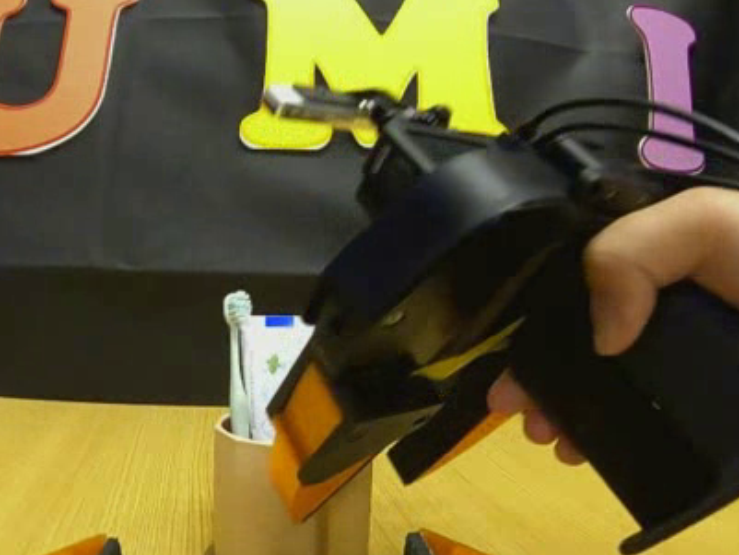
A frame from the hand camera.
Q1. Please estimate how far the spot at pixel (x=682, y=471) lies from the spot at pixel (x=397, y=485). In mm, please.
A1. Straight-line distance, the spot at pixel (x=682, y=471) to the spot at pixel (x=397, y=485): 340 mm.

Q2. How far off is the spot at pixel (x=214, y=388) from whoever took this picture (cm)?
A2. The distance between the lens and the spot at pixel (x=214, y=388) is 64.3 cm.

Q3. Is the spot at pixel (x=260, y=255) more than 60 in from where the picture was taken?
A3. No.

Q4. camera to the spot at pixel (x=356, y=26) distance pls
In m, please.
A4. The range from the camera to the spot at pixel (x=356, y=26) is 0.674 m.

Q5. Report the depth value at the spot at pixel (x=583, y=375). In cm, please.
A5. From where the picture was taken, the spot at pixel (x=583, y=375) is about 16.7 cm away.

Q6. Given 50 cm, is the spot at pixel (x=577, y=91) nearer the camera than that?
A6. No.

